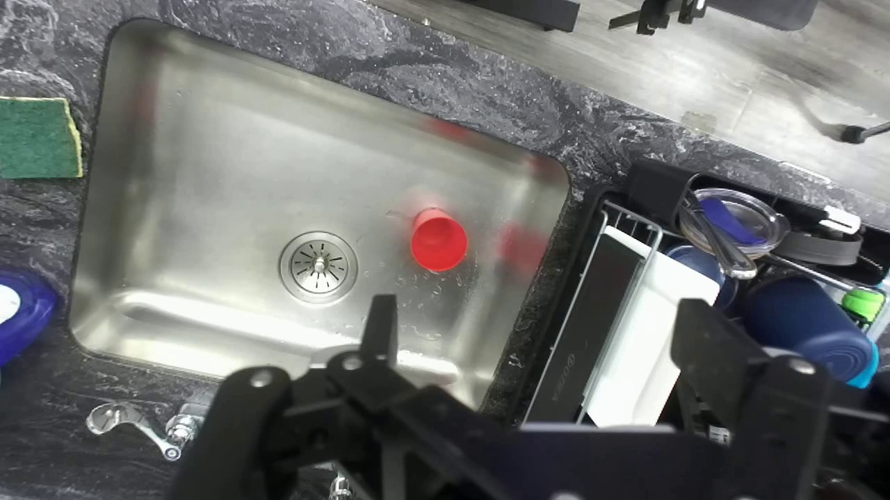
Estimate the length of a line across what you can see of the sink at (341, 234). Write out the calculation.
Physical size ≈ 53.6 cm
Endpoints: (88, 178), (532, 278)
Size in pixels = √((532 − 88)² + (278 − 178)²) = 455 px
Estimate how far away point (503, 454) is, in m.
0.08
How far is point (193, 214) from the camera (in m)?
0.70
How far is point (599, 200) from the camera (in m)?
0.58
